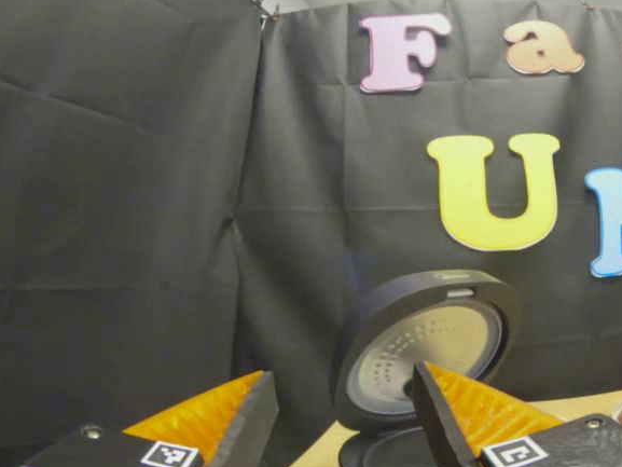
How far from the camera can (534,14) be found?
781mm

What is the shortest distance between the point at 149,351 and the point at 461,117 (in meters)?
1.065

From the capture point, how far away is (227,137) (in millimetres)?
998

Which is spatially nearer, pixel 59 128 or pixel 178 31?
pixel 59 128

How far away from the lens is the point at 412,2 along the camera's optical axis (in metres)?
0.970

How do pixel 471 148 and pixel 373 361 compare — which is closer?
pixel 373 361

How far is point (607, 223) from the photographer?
65.1cm

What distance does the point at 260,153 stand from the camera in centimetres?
102.7

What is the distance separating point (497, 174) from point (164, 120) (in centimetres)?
88.4

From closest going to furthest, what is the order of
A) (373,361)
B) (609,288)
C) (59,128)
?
(373,361), (59,128), (609,288)

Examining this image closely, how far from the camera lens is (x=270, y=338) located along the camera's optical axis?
3.076 feet

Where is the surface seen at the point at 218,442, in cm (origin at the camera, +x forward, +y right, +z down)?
(9.5, -3.3, 8.2)

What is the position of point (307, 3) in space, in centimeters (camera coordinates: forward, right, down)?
(276.9, -9.5, -262.4)

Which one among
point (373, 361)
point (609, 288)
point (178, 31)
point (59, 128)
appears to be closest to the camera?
point (373, 361)

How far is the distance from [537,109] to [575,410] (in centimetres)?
90.3

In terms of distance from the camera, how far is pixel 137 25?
0.672m

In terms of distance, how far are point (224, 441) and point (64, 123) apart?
2.450 ft

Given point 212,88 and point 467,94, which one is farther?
point 212,88

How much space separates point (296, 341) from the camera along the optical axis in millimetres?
913

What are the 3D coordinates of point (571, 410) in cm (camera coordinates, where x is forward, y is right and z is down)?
(51.1, 56.4, 48.4)

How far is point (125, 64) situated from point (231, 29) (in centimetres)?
50.8

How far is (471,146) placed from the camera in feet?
2.644

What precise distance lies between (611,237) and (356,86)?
90.7cm
